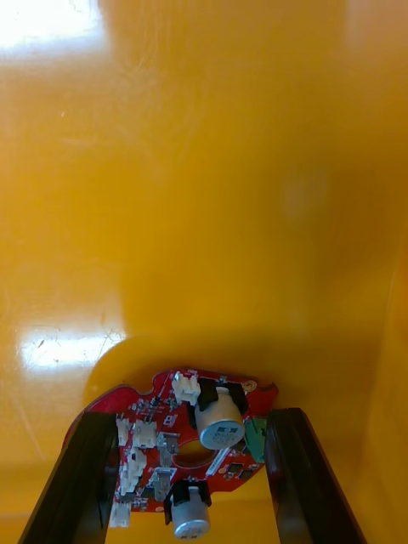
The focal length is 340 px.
How far off is the circuit board @ (169, 450) from whoever took this picture in cm?

13 centimetres

How far into the scene is the spot at (371, 53), counting from the camera in cm?

9 centimetres

What's the camera depth reading for the spot at (199, 531) in cm?

14 centimetres

Which would the camera see as farther away: the spot at (181, 376) or the spot at (74, 126)?

The spot at (181, 376)

